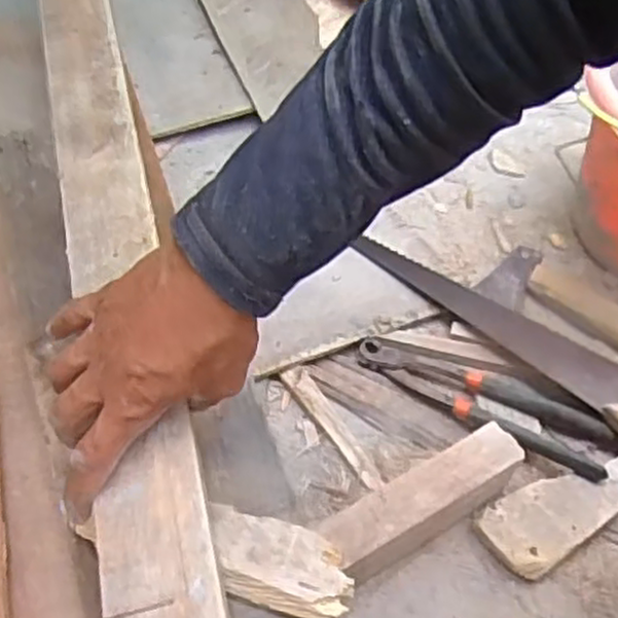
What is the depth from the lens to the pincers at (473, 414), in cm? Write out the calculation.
Edge pixels: (358, 351), (604, 467)
Real span across the line of sight ≈ 23.9 cm
Apparent span = √((604 − 358)² + (467 − 351)²) = 272 px
Focal length ≈ 760 px
Distance from the camera = focal length × real span / apparent span = 760 × 23.9 / 272 = 66.8 cm
